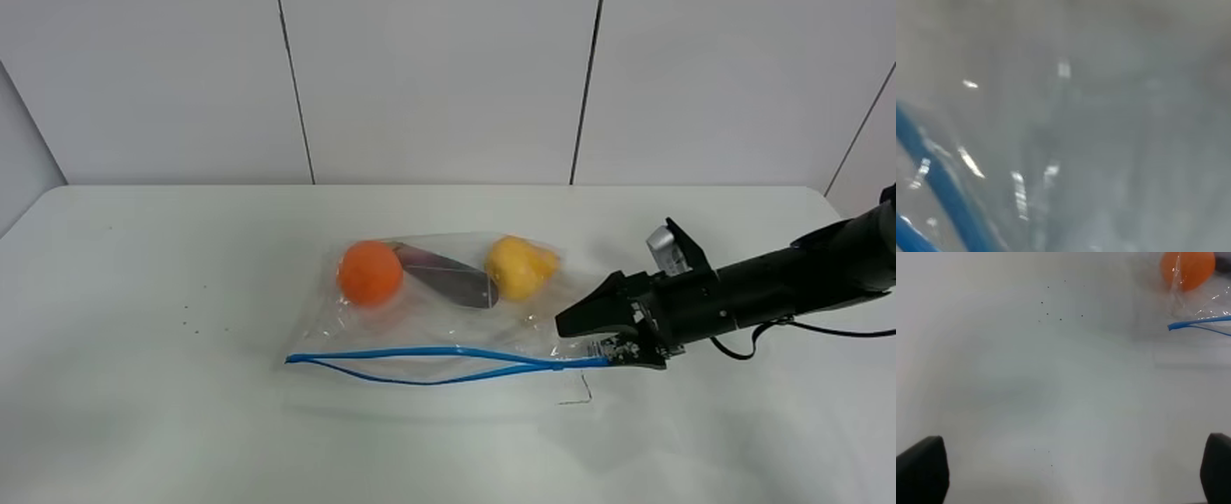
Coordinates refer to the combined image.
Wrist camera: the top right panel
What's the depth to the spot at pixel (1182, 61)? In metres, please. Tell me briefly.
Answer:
The spot at pixel (1182, 61) has a depth from the camera of 0.206 m.
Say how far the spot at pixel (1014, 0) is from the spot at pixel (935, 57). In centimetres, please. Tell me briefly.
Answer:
distance from the spot at pixel (1014, 0) to the spot at pixel (935, 57) is roughly 9.0 cm
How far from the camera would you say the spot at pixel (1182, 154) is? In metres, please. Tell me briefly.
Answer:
In camera coordinates, the spot at pixel (1182, 154) has a depth of 0.203 m.
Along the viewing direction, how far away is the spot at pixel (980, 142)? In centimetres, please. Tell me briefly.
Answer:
The range from the camera to the spot at pixel (980, 142) is 32.6 cm.
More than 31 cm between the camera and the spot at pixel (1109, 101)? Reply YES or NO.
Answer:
NO
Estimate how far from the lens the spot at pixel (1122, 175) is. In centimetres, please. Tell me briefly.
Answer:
The spot at pixel (1122, 175) sits 22.9 cm from the camera.
